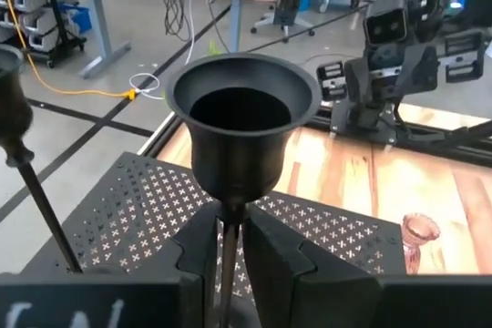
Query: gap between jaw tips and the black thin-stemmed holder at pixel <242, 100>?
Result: 1.7 inches
